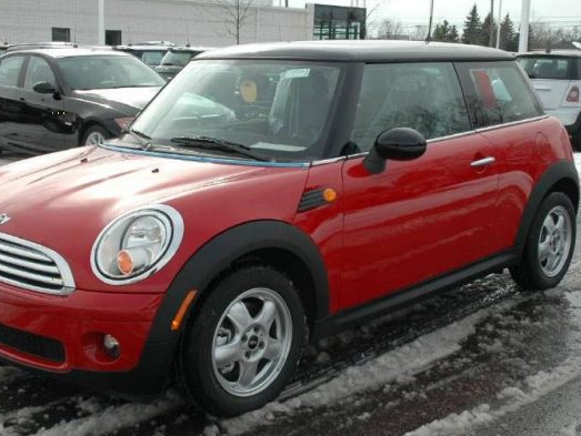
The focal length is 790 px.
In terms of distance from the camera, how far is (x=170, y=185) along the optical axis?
3.55 m

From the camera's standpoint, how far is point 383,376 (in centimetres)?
406

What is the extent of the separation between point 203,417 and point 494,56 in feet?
10.2

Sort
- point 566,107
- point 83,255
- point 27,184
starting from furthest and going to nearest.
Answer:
point 566,107 → point 27,184 → point 83,255

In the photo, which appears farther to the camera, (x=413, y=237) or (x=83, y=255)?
(x=413, y=237)

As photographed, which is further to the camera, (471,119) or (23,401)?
(471,119)

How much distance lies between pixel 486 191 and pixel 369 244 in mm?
1114

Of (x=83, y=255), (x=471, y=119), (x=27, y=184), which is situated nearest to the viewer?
(x=83, y=255)

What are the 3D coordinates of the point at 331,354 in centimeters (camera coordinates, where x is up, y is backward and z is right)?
(-75, -435, 23)

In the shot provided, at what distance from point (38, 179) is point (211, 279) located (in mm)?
1257

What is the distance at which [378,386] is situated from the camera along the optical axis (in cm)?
395

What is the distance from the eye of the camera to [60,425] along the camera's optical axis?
3453 millimetres

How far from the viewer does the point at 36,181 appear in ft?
12.9

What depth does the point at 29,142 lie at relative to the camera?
425 inches

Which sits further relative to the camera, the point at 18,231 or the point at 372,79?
the point at 372,79

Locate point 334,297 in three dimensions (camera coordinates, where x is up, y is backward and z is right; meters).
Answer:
(-0.39, -3.84, 0.22)

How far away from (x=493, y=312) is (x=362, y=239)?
1587mm

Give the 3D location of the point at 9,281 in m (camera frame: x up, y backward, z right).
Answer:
(-0.27, -3.36, -1.20)

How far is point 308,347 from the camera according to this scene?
441cm

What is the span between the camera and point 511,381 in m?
4.07

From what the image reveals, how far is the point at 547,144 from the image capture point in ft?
17.5

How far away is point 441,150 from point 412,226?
0.52 m

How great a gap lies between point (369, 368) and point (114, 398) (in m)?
1.32
